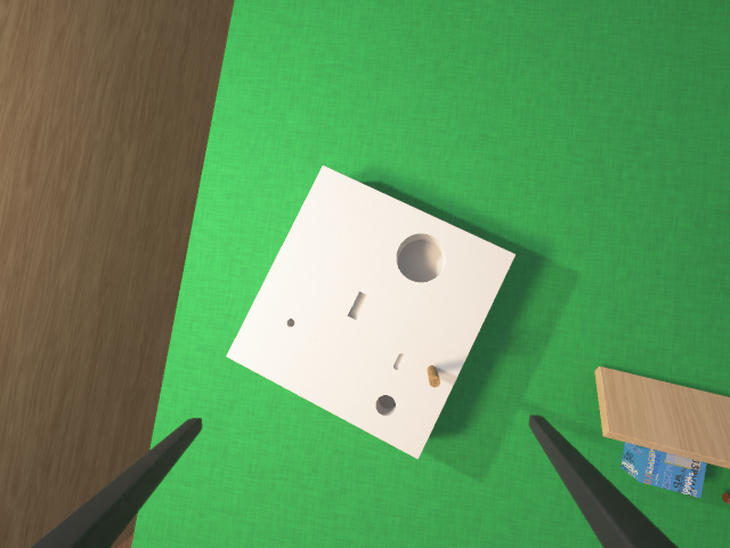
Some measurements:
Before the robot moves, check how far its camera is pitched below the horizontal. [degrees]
81 degrees.
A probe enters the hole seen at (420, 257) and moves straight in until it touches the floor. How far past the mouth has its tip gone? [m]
0.038 meters.
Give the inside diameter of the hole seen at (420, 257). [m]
0.049 meters.
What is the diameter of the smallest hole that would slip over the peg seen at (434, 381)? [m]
0.009 meters.
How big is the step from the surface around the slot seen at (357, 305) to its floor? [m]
0.007 meters.
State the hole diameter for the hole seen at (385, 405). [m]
0.020 meters.
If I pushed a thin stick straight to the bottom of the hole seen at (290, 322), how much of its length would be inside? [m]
0.008 meters.
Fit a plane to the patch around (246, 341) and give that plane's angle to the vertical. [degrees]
90 degrees.
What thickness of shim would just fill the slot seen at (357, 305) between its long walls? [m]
0.010 meters.
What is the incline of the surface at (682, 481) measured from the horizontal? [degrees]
0 degrees.
